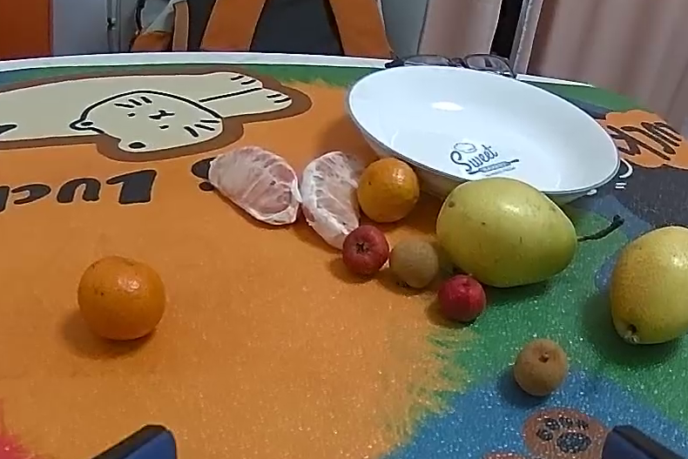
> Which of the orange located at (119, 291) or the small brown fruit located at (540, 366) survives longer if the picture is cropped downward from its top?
The small brown fruit
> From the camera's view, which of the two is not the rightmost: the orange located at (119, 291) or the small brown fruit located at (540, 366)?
The orange
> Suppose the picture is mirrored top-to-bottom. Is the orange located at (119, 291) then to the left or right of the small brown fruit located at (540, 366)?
Left
